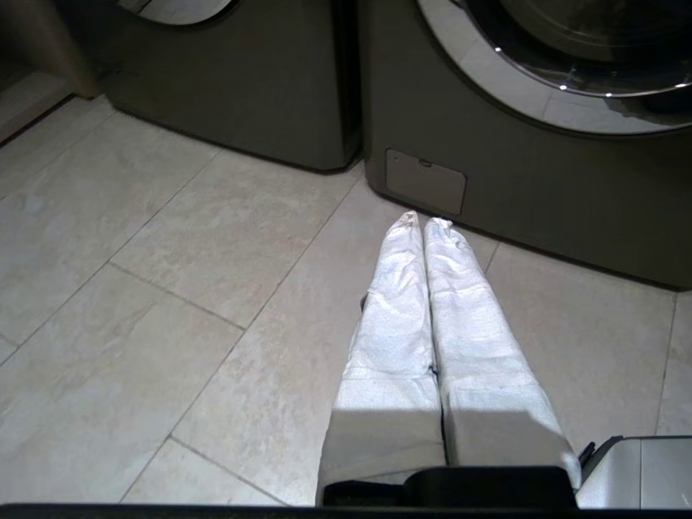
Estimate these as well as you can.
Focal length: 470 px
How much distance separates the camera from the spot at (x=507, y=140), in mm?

Roughly 727 millimeters

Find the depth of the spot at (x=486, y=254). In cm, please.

Roughly 91.3 centimeters

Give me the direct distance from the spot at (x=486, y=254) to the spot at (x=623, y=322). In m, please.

Roughly 0.272 meters

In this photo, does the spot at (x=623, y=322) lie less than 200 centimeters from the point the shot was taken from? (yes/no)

Yes

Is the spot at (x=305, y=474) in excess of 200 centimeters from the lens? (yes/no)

No

